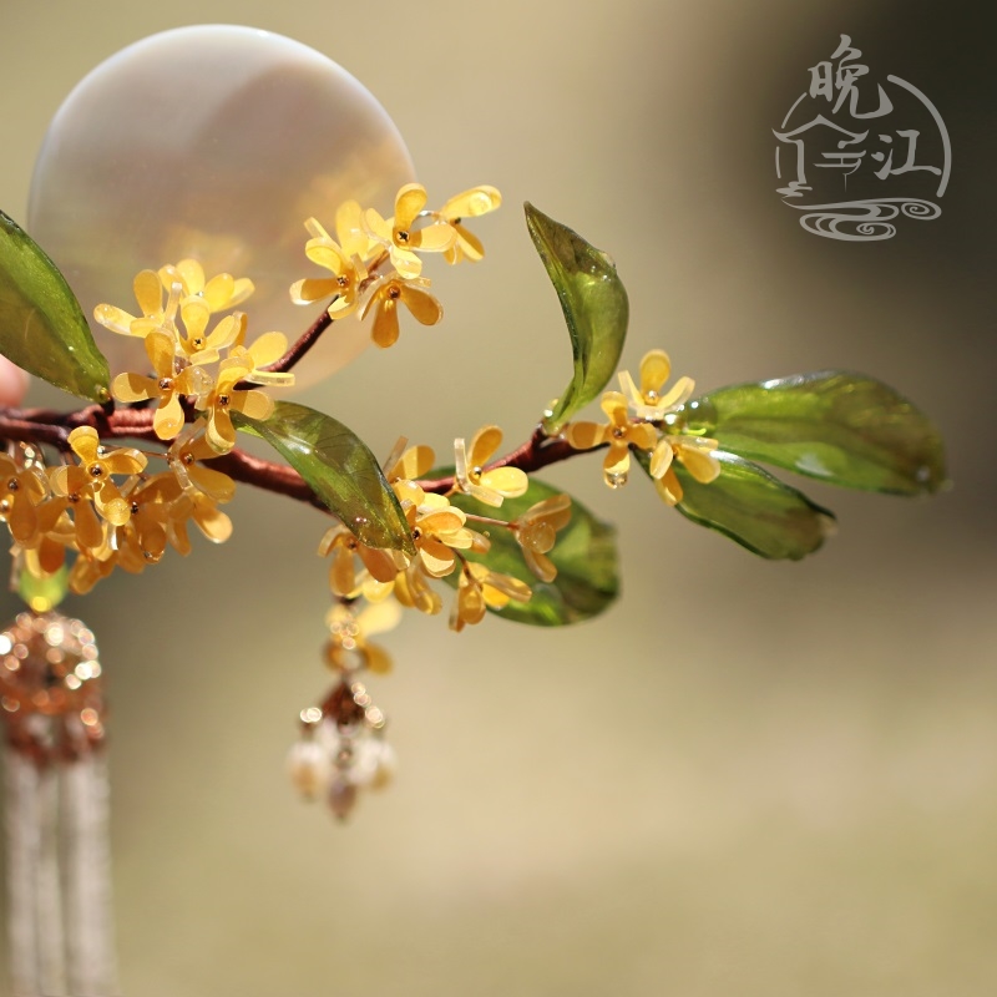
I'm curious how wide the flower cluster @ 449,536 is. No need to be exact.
3 cm
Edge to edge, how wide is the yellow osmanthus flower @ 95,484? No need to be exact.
1 cm
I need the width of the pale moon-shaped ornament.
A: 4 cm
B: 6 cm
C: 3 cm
A
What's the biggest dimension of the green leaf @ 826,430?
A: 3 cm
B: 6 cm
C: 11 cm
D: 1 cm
A
